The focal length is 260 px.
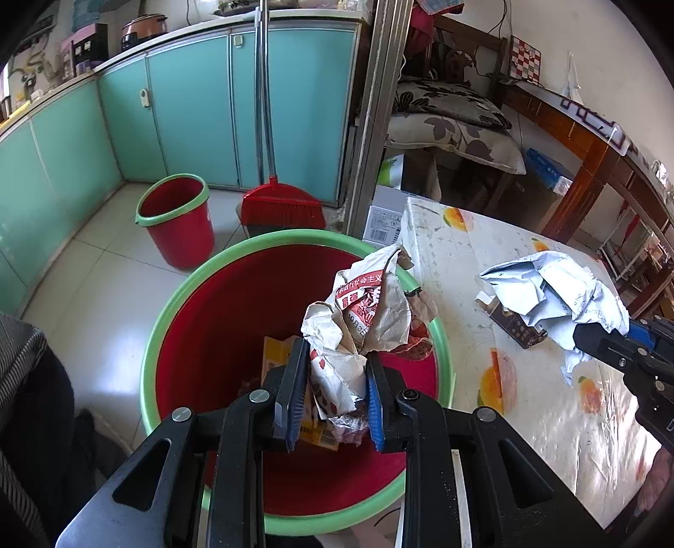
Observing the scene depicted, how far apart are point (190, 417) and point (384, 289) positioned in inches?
3.36

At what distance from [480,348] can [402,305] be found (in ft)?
0.577

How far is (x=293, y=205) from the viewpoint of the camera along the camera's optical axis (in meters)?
0.828

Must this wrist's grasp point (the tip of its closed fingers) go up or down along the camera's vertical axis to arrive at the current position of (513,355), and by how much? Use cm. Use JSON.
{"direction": "down", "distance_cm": 4.8}

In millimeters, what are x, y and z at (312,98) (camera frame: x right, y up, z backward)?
(-62, 571, -686)

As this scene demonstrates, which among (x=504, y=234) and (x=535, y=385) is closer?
(x=535, y=385)

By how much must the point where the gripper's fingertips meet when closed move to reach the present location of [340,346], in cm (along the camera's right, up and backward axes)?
(0.3, 0.8, 3.3)

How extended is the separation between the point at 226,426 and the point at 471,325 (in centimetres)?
24.6

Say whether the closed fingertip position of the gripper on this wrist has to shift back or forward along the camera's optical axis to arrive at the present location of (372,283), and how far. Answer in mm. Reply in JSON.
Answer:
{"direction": "back", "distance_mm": 27}

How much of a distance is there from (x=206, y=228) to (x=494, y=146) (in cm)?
96.3

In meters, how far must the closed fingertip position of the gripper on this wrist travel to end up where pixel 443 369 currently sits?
0.103

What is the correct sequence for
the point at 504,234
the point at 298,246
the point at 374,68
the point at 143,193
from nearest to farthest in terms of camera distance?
the point at 298,246, the point at 504,234, the point at 374,68, the point at 143,193

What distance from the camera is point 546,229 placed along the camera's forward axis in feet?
1.701

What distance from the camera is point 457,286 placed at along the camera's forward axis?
265 mm

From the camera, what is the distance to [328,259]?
24.9 centimetres

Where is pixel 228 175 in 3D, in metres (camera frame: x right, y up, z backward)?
(-0.443, 0.433, -0.980)

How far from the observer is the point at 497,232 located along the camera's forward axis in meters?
0.340

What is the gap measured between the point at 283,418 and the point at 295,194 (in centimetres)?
82.2

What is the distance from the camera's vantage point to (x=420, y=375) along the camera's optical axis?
19.9cm

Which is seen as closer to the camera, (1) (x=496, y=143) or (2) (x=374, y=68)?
(2) (x=374, y=68)

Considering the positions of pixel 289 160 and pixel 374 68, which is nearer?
pixel 374 68

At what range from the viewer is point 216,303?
0.236m

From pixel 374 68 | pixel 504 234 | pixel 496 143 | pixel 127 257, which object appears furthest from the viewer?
pixel 127 257

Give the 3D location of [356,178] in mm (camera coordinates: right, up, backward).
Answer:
(63, 261, -649)

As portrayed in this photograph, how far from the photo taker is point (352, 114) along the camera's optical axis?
716 mm

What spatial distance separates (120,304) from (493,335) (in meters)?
1.005

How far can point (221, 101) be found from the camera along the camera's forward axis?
71.7 cm
